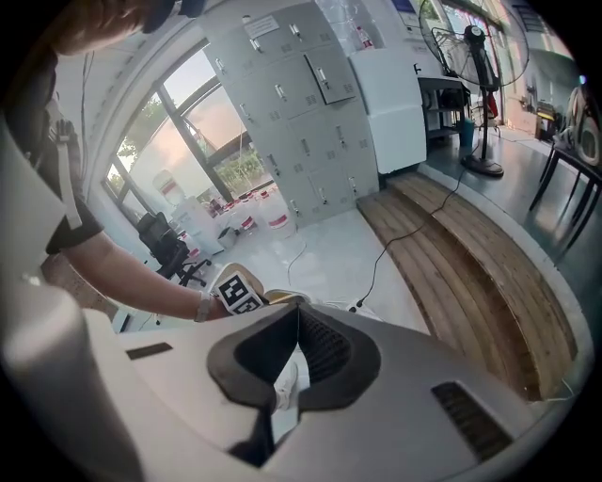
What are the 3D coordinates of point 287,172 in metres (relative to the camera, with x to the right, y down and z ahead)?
(-0.115, -0.535, 1.159)

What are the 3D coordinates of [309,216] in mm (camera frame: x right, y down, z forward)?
(95, -195, 1445)

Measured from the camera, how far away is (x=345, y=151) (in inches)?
41.47

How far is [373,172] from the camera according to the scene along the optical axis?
116.7 cm

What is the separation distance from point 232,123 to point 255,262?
68.78 inches

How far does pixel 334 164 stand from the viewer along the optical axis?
1124 mm

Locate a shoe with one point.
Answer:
[284, 387]

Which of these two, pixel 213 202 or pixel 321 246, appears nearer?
pixel 321 246

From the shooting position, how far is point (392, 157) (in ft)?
3.304

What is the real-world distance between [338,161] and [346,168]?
3.89 inches

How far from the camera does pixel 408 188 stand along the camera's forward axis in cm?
97.7

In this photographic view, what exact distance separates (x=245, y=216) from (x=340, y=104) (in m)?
1.527

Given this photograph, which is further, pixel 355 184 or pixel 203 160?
pixel 203 160

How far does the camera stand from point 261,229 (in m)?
1.881

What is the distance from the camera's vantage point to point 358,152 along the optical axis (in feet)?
3.475

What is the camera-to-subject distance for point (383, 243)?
92.6 cm

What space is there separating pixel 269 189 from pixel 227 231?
0.942 m

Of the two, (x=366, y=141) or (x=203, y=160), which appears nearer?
(x=366, y=141)
